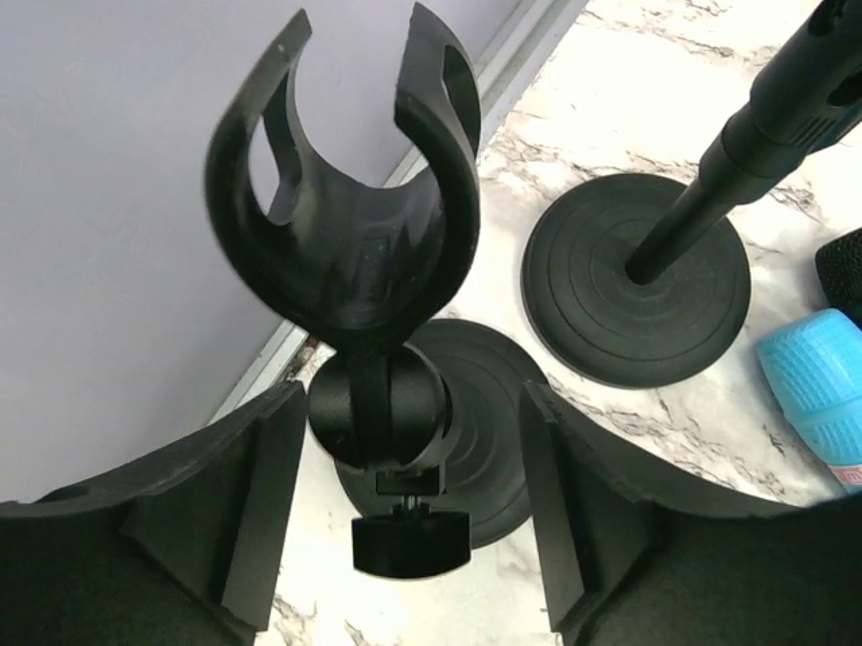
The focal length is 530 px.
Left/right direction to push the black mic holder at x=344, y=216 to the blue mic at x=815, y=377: right.
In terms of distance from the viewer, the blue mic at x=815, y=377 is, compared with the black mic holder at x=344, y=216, farther.
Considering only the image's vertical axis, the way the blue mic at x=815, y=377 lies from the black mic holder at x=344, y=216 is down.
